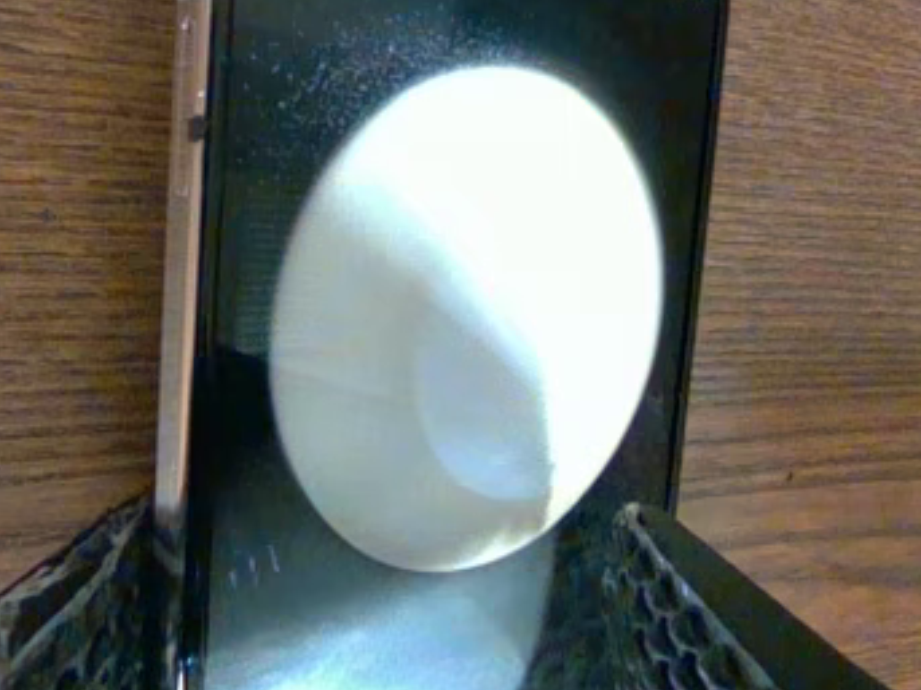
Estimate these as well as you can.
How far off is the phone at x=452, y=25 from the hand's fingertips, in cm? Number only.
5.6

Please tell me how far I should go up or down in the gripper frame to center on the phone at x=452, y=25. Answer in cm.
up: 5.2

